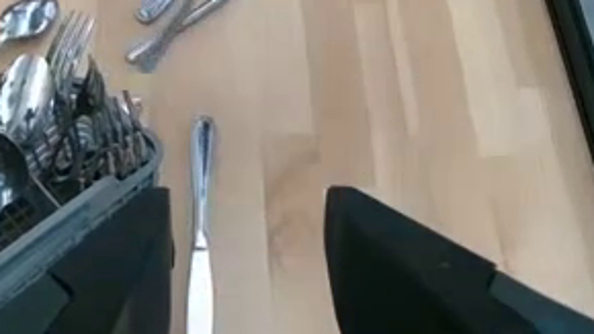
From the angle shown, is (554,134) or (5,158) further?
(554,134)

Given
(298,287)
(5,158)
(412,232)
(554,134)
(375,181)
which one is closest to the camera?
(412,232)

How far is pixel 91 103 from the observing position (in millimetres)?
389

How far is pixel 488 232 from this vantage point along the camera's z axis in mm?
575

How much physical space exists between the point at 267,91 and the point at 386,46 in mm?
123

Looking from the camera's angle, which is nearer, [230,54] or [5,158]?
[5,158]

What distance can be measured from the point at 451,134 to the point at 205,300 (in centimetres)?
25.8

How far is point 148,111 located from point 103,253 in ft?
1.579

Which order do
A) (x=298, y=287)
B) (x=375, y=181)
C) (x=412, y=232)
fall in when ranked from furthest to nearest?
(x=375, y=181) → (x=298, y=287) → (x=412, y=232)

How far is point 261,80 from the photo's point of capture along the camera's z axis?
0.580 m

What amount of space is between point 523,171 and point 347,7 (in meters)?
0.209

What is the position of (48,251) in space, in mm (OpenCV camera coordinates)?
(-122, 42, 316)

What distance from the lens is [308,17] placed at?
2.015 feet

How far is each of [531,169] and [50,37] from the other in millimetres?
428

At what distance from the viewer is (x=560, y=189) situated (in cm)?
60.4

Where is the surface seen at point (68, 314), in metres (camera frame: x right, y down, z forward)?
(-0.022, 0.014, 0.063)

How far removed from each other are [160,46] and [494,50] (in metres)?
0.308

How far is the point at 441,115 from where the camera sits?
0.606m

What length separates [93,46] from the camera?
55.5 cm

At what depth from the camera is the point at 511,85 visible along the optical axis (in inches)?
24.92

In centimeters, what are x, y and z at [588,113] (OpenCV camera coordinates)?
(25.3, -4.9, 63.2)

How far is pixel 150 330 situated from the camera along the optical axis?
0.082m
